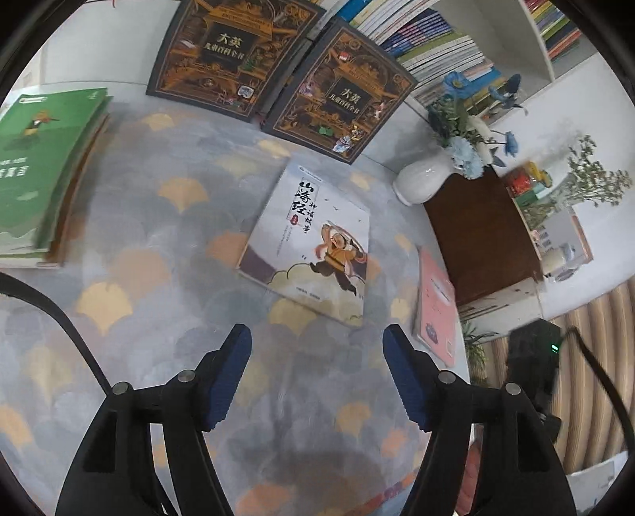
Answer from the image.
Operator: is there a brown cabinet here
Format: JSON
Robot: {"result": true}
